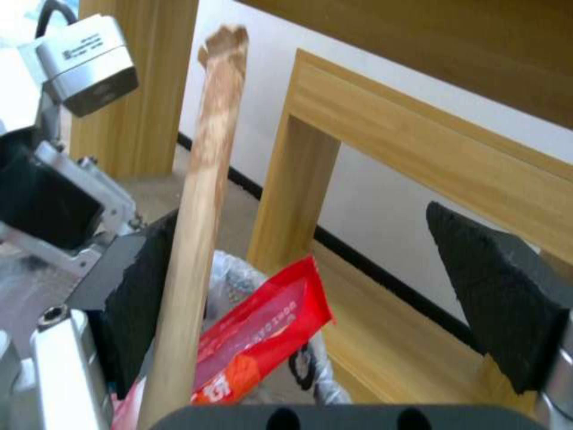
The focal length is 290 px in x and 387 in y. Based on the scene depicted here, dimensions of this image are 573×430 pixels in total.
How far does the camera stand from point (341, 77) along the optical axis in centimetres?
47.9

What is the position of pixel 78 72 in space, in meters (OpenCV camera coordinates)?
(-0.107, -0.055, 0.148)

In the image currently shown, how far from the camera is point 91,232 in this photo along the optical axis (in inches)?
6.07

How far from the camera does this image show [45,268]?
150mm

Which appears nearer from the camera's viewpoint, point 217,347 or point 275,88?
point 217,347

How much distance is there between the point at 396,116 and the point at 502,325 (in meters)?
0.406

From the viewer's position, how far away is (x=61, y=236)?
14.5 centimetres

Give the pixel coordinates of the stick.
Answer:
[203, 197]

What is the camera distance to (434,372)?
0.617 meters

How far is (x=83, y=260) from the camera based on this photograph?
15.2 cm

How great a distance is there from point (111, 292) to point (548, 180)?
0.497 metres

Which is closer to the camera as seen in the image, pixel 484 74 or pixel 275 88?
pixel 484 74

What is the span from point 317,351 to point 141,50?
946 mm

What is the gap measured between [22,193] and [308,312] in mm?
142

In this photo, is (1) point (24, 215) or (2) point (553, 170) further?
(2) point (553, 170)

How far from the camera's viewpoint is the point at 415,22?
67.9 cm

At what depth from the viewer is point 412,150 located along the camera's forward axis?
17.52 inches

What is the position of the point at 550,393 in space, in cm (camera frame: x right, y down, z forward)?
(6.4, 3.3, 7.0)
